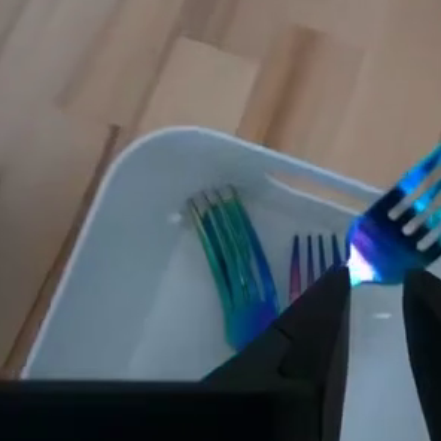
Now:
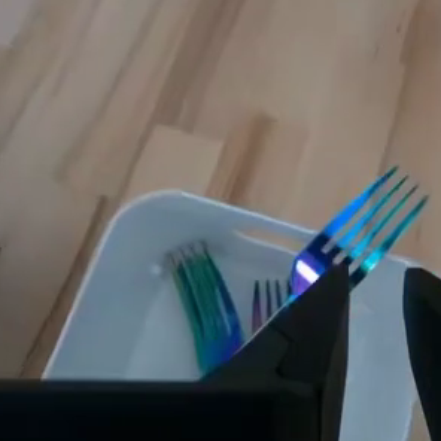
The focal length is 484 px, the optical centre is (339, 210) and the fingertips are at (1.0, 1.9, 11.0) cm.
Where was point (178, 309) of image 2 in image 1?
[202, 265]
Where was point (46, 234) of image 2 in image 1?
[51, 167]
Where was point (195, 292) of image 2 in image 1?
[223, 247]
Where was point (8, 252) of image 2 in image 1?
[6, 185]
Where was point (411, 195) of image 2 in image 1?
out of view
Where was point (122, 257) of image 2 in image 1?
[132, 202]
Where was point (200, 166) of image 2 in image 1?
[232, 88]
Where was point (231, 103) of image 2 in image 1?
[270, 12]
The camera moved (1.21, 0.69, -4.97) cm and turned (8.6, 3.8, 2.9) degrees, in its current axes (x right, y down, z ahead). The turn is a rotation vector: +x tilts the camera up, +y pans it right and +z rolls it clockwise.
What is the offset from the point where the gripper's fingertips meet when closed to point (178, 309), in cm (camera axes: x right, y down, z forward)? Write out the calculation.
In image 1: (202, 265)
Lens distortion: small
Without the rotation = (202, 265) rotated by (-8.6, -3.8, -2.9) degrees = (167, 351)
Shift in y = 351 - 309 = 42 px
Pixels from centre = 351 - 210 = 141 px
Depth = (focal length × move down - pixels from centre × move ahead) / shift = (484 × 0.69 - 141 × (-4.97)) / 42 = (333.96 - (-700.77)) / 42 = 1034.73 / 42 = 24.6 cm
Right of the camera = (x - centre x) × depth / focal length = (178 - 339) × 24.6 / 484 = -8.2 cm
Down from the camera = (y - centre y) × depth / focal length = (309 - 210) × 24.6 / 484 = 5.0 cm
Offset = (right, down, depth) - fingertips = (-8.2, 5.0, 24.6) - (1.0, 1.9, 11.0) = (-9.2, 3.1, 13.6) cm
If I closed now, would that point be between the fingertips? no
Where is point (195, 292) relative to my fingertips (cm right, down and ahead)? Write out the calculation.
In image 1: (223, 247)
Lens distortion: small
Without the rotation = (223, 247) rotated by (-8.6, -3.8, -2.9) degrees = (189, 330)
Shift in y = 330 - 292 = 38 px
Pixels from centre = 330 - 210 = 120 px
Depth = (focal length × move down - pixels from centre × move ahead) / shift = (484 × 0.69 - 120 × (-4.97)) / 38 = (333.96 - (-596.4)) / 38 = 930.36 / 38 = 24.5 cm
Right of the camera = (x - centre x) × depth / focal length = (195 - 339) × 24.5 / 484 = -7.3 cm
Down from the camera = (y - centre y) × depth / focal length = (292 - 210) × 24.5 / 484 = 4.2 cm
Offset = (right, down, depth) - fingertips = (-7.3, 4.2, 24.5) - (1.0, 1.9, 11.0) = (-8.3, 2.3, 13.5) cm
If I closed now, would that point be between the fingertips? no
